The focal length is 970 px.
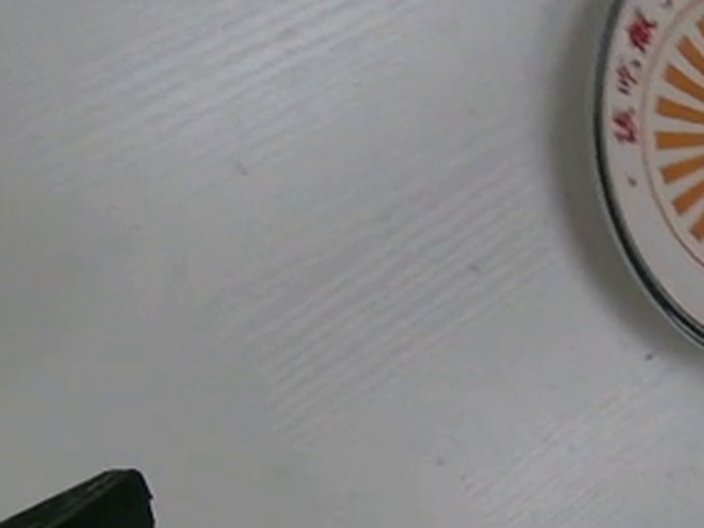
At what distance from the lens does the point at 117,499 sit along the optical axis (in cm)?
14.1

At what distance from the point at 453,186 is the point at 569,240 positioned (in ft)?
0.15

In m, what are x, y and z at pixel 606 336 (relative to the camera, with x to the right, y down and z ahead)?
(0.088, 0.025, 0.328)

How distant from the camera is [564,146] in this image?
328 mm

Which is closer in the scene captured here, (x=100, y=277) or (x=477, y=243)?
(x=100, y=277)

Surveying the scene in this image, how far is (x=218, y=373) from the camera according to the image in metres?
0.29

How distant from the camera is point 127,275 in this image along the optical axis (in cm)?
28.9

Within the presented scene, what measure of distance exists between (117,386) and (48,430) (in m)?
0.02

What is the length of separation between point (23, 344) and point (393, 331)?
0.11 meters

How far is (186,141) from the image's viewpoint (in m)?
0.30

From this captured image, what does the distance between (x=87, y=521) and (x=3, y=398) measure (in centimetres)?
16.1

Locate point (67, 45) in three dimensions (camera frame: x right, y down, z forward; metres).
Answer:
(-0.078, -0.060, 0.289)

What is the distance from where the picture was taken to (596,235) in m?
0.33

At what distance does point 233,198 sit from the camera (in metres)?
0.30

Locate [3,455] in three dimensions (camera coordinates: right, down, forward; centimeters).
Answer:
(-9.7, 5.4, 27.7)

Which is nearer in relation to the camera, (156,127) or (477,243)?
(156,127)

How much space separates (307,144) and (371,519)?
4.66 inches

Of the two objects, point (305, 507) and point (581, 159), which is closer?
point (305, 507)

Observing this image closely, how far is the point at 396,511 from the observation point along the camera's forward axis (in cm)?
30.4

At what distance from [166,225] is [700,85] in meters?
0.19

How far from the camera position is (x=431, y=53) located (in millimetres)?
317
